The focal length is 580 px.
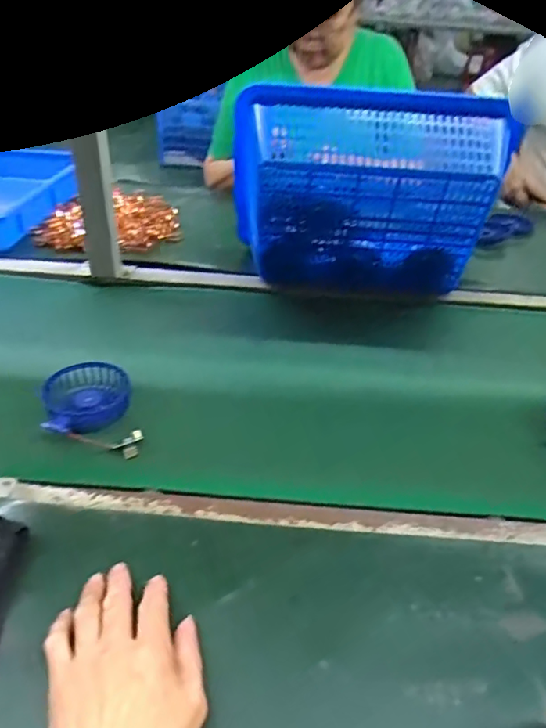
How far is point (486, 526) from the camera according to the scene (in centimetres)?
52.1

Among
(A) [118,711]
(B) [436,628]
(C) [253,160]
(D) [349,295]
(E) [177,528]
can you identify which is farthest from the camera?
(D) [349,295]

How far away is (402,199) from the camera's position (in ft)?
2.389

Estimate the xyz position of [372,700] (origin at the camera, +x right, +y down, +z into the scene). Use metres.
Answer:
(0.068, 0.227, 0.392)

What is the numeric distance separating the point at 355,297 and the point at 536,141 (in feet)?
2.364

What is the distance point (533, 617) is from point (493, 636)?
0.038 meters

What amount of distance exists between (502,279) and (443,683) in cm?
123.3

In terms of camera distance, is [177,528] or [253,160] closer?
[177,528]

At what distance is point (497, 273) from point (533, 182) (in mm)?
260

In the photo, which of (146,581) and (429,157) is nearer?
(146,581)

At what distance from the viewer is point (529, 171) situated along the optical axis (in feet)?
4.153

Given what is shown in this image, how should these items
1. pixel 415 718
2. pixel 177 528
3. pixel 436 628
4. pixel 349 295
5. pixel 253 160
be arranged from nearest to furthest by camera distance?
pixel 415 718, pixel 436 628, pixel 177 528, pixel 253 160, pixel 349 295

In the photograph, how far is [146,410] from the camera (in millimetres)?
783

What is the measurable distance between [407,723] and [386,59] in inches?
43.12

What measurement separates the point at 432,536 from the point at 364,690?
5.99 inches

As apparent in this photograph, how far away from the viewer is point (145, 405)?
2.571ft

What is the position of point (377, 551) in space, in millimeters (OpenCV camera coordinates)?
(87, 155, 480)

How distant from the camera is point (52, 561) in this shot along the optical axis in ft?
1.517

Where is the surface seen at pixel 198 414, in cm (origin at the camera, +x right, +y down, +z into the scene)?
(-10.0, 6.7, 77.3)

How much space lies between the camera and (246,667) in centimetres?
40.3

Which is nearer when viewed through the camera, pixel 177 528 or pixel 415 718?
pixel 415 718

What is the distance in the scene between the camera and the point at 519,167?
4.155 ft

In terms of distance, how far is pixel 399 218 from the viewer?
758 millimetres
